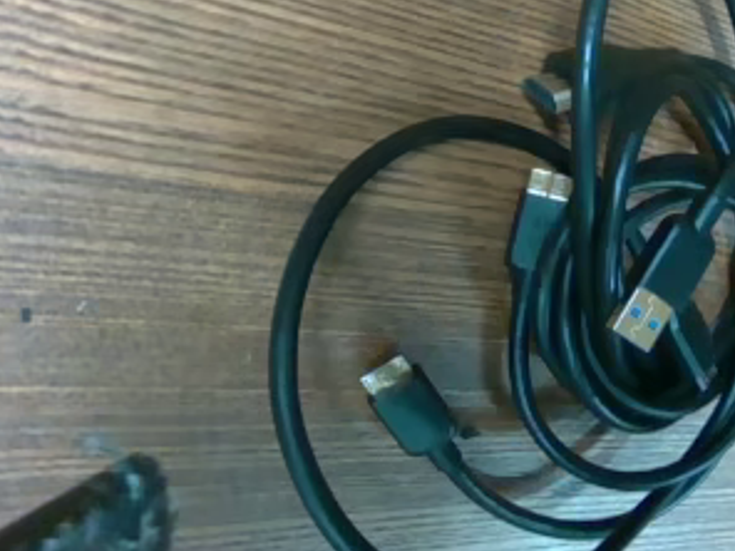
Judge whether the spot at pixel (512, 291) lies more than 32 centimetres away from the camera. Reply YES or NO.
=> NO
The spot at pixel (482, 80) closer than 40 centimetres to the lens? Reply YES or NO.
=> YES
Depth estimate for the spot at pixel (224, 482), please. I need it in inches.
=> Its depth is about 8 inches.
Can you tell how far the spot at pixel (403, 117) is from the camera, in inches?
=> I'd estimate 8 inches.
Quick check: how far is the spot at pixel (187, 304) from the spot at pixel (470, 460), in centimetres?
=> It's about 9 centimetres.
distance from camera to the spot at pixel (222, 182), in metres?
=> It's about 0.18 metres away.
